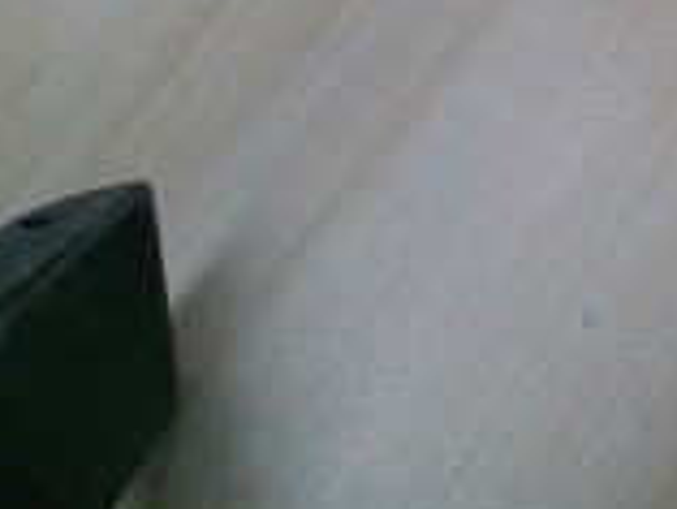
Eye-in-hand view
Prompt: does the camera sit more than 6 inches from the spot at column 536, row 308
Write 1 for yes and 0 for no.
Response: 0

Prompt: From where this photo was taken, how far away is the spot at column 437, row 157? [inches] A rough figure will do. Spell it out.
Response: four inches

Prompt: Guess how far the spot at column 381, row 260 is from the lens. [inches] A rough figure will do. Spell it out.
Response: four inches

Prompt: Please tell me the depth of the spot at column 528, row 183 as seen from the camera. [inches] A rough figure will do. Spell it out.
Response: four inches

